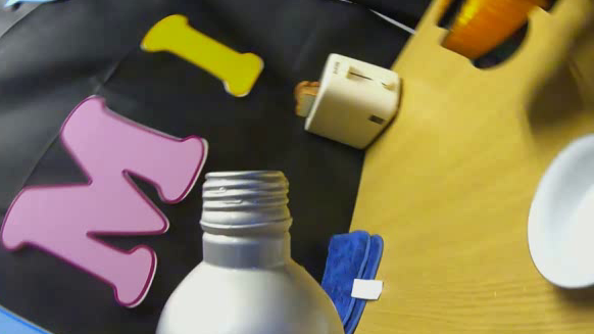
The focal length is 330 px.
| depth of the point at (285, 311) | 0.073 m |
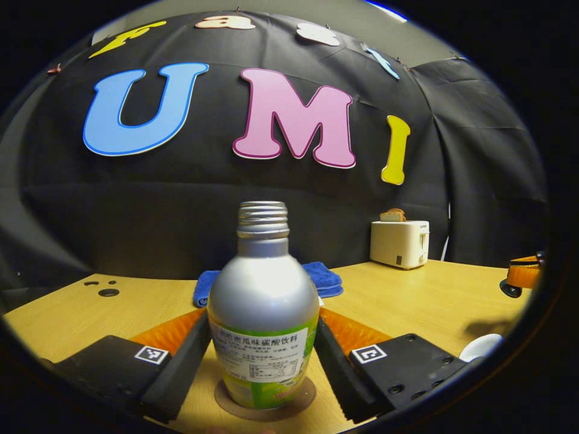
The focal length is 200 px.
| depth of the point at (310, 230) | 0.517 m |
